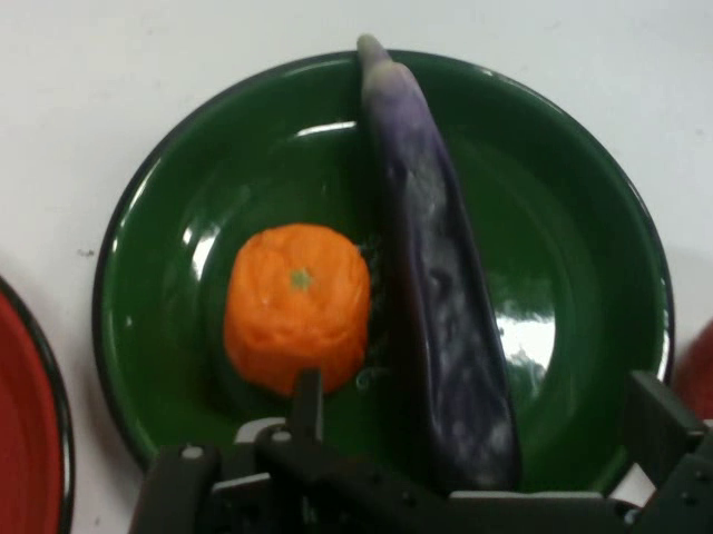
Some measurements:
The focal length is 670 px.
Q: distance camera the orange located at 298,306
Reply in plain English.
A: Estimated at 23.4 cm.
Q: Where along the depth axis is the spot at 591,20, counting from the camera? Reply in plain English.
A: About 35.9 cm.
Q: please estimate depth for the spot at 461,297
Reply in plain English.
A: 24.6 cm.
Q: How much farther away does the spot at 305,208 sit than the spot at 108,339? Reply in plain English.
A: Just about 5.6 cm.
